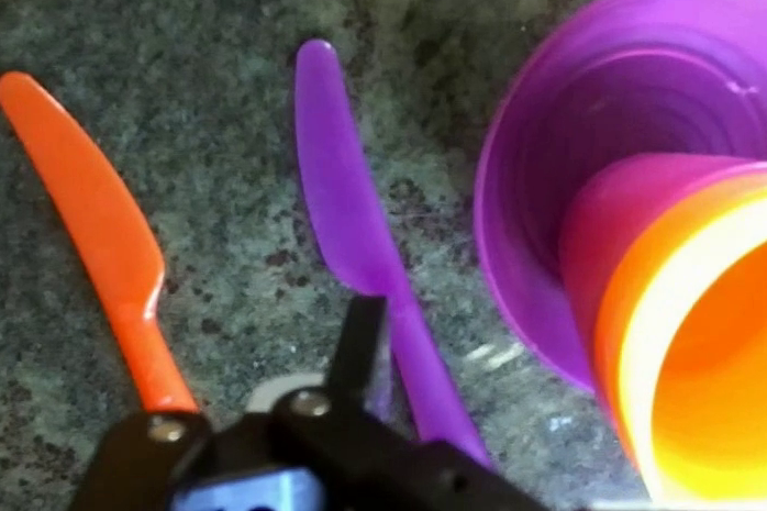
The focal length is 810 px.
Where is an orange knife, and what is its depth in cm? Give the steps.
Position in the image: (111, 234)
Endpoints: (78, 253), (145, 220)
Apparent size = √((145 − 78)² + (253 − 220)²) = 75 px
True size ≈ 2.3 cm
Depth = focal length × true size / apparent size = 810 × 2.3 / 75 = 24.8 cm
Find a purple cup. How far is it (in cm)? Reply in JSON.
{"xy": [712, 64], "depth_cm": 24.7}
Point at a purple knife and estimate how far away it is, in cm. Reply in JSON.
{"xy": [355, 242], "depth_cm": 25.3}
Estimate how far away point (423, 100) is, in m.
0.248
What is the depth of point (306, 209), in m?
0.252
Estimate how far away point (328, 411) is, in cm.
11.3
